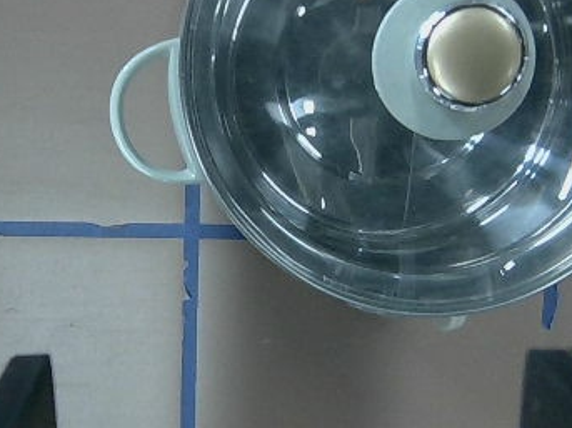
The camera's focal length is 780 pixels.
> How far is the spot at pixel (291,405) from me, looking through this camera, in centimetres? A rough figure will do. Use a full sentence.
Relative to the camera, the spot at pixel (291,405) sits at a depth of 53 centimetres.
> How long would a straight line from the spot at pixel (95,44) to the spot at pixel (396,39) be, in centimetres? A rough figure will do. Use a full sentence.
The straight-line distance between the spot at pixel (95,44) and the spot at pixel (396,39) is 23 centimetres.
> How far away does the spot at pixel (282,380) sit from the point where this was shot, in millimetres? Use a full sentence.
The spot at pixel (282,380) is at a depth of 529 millimetres.
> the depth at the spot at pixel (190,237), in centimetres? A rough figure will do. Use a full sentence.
The distance between the lens and the spot at pixel (190,237) is 51 centimetres.
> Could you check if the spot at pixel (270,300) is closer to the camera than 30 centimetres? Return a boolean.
False
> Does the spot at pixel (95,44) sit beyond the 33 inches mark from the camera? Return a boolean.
False
